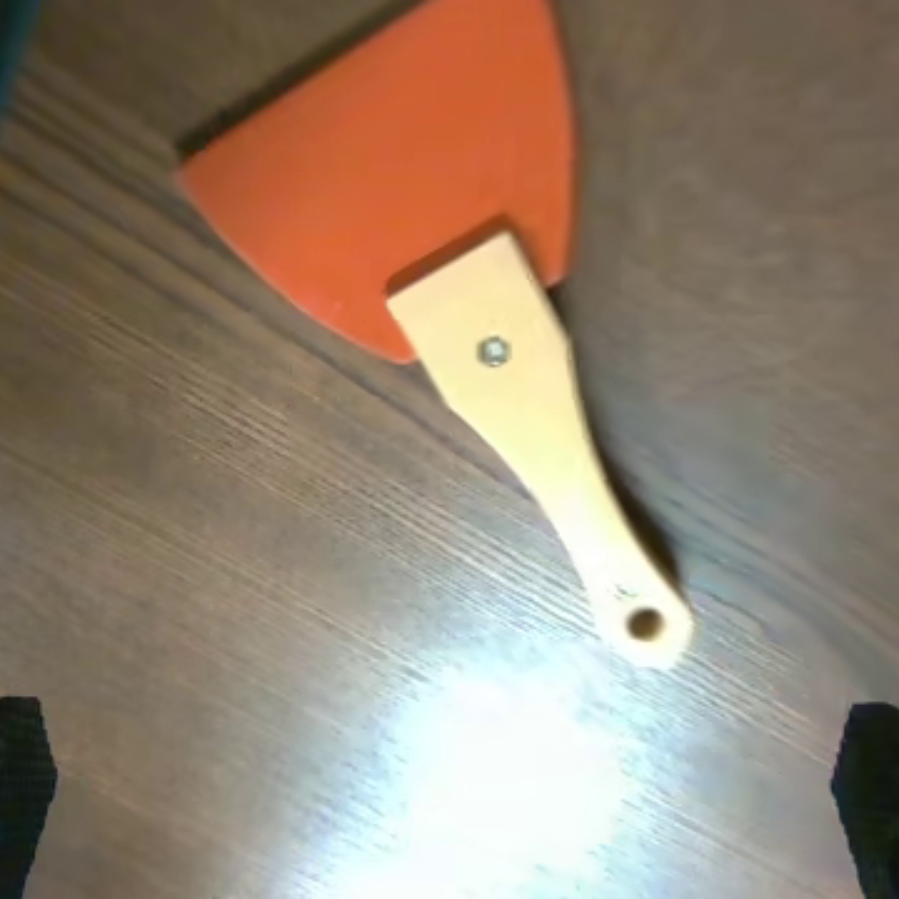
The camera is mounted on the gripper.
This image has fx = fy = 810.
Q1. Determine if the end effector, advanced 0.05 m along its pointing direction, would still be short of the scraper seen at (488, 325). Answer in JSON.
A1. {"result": true}

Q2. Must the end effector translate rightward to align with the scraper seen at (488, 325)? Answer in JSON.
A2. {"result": true}

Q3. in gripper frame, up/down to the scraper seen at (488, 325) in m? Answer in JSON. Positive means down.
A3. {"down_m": -0.016}

